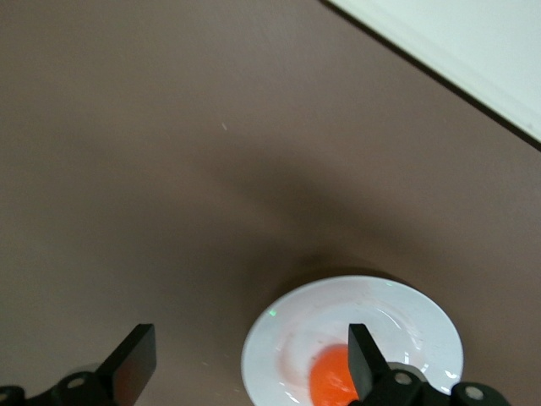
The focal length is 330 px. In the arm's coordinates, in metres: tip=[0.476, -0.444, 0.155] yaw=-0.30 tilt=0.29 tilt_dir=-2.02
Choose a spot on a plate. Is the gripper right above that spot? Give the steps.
Plate: pixel (414, 333)
Where the gripper would land: (269, 208)
Gap right in the picture ≈ 0.145 m
Gap up in the picture ≈ -0.124 m
Picture right, in the arm's axes = (cos(yaw), sin(yaw)) = (cos(-0.30), sin(-0.30)) = (0.955, -0.296)
Picture up, in the arm's axes = (-sin(yaw), cos(yaw)) = (0.296, 0.955)
Move = gap right × picture right + gap up × picture up = 0.145 × (0.955, -0.296) + (-0.124) × (0.296, 0.955) = (0.102, -0.161) m
Target = tip + move = (0.476, -0.444) + (0.102, -0.161) = (0.578, -0.605) m
Distance to move = √(0.102² + (-0.161)²) = 0.191 m
Lined up (within 0.02 m)? 0.191 ≥ 0.02, so no
